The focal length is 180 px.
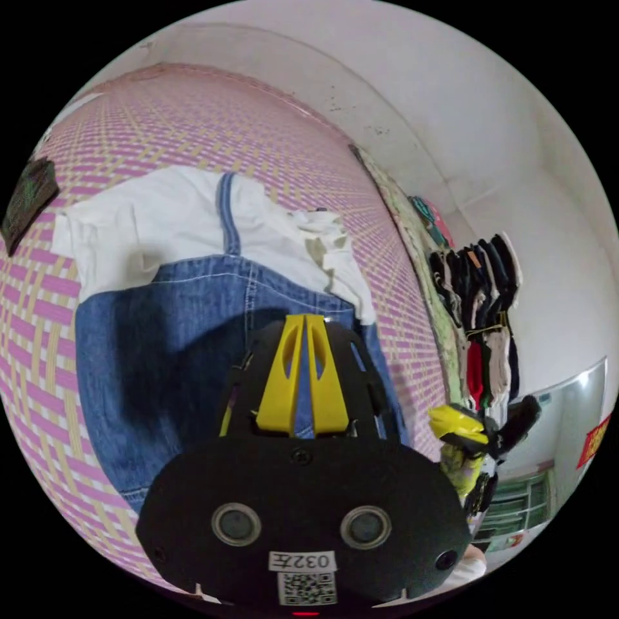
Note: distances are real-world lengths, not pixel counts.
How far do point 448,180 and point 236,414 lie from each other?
2274 mm

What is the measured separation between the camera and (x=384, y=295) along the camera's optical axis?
15.66 inches

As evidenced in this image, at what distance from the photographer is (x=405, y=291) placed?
0.51 m

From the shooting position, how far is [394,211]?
77.6 cm

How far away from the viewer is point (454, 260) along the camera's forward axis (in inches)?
24.99

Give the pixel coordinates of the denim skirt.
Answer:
(187,335)

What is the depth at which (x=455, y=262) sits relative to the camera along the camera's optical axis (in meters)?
0.63

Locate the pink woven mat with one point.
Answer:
[271, 148]

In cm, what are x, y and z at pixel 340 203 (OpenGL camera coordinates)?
(7.5, 30.2, -43.0)

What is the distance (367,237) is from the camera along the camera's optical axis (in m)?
0.46

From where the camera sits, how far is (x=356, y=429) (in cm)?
6.0

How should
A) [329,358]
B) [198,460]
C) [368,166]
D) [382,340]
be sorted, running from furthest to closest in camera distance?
[368,166] > [382,340] > [329,358] > [198,460]

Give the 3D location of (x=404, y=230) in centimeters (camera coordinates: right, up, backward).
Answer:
(42.8, 40.2, -73.4)

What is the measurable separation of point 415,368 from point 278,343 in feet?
1.35

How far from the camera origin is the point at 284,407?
0.07 m

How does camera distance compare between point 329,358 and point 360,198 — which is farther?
point 360,198

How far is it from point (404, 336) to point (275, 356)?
1.282ft

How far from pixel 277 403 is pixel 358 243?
411 millimetres

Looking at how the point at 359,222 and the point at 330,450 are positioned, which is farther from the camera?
the point at 359,222
